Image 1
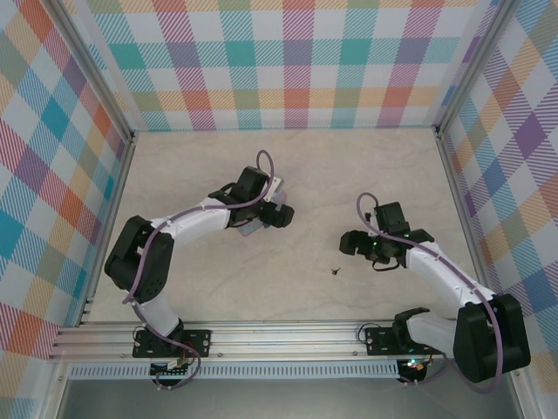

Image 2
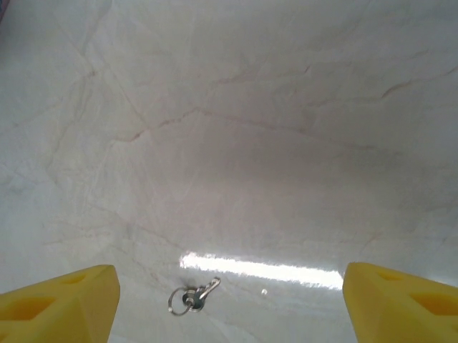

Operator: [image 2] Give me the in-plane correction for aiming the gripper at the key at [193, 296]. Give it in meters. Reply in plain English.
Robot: The offset is 0.021m left and 0.072m down.
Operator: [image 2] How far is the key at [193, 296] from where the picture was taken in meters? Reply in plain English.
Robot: Approximately 0.172m.
